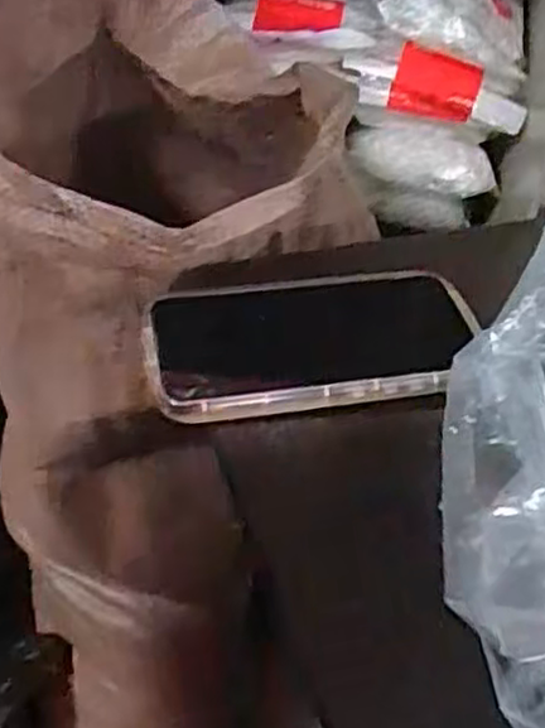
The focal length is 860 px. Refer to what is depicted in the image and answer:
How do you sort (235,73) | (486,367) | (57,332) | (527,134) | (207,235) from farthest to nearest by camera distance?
1. (527,134)
2. (235,73)
3. (57,332)
4. (207,235)
5. (486,367)

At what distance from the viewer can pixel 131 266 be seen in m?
0.46

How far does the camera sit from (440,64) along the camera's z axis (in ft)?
2.80

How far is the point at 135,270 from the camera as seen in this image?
465mm

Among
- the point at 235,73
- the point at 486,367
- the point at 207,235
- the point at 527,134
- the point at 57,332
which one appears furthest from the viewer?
the point at 527,134

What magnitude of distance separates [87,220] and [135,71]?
0.32 metres

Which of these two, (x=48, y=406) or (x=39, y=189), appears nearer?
(x=39, y=189)

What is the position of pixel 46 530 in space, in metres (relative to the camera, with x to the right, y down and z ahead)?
(-0.191, 0.138, 0.755)

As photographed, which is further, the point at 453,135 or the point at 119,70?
the point at 453,135

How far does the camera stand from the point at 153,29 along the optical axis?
694 mm

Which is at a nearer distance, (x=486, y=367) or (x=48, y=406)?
(x=486, y=367)

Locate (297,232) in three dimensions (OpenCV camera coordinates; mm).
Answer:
(15, -81, 523)

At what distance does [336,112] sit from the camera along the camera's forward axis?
493 mm

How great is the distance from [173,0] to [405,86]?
0.969 ft

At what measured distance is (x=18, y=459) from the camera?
72.5 centimetres

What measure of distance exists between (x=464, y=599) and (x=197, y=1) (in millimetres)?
546

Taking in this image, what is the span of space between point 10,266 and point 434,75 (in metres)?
0.53

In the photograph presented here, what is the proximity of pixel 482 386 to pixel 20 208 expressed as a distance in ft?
0.89

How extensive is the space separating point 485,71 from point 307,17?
19.4 centimetres

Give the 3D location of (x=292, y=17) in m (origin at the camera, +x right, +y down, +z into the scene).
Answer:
(0.020, -0.355, 0.840)

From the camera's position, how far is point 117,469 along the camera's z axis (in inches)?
26.48

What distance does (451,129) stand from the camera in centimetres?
90.0

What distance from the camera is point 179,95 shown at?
2.420ft
